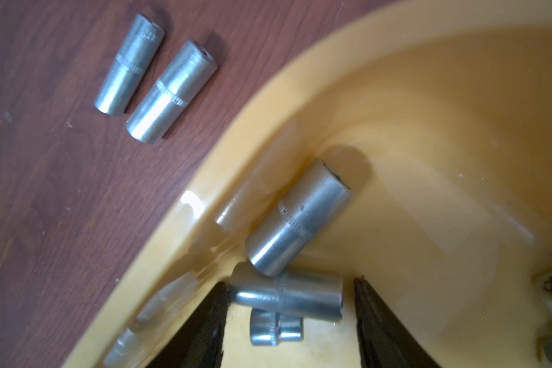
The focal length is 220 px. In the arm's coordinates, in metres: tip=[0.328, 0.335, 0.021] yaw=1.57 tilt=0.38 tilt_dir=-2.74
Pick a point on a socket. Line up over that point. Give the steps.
Socket: at (285, 299)
Going straight down, the gripper lands at: (297, 296)
Gap right in the image ~ -0.004 m
Gap up in the image ~ 0.003 m
Image right, in the arm's axes = (cos(yaw), sin(yaw)) = (cos(1.57), sin(1.57)) = (0.001, 1.000)
Image up, in the arm's axes = (-sin(yaw), cos(yaw)) = (-1.000, 0.001)
Move = gap right * image right + gap up * image up = -0.004 * (0.001, 1.000) + 0.003 * (-1.000, 0.001) = (-0.003, -0.004) m
Target = tip + move = (0.328, 0.335) + (-0.003, -0.004) = (0.325, 0.331) m
Length of the move = sqrt((-0.003)**2 + (-0.004)**2) = 0.005 m
Lined up already (within 0.02 m)? 0.005 < 0.02, so yes
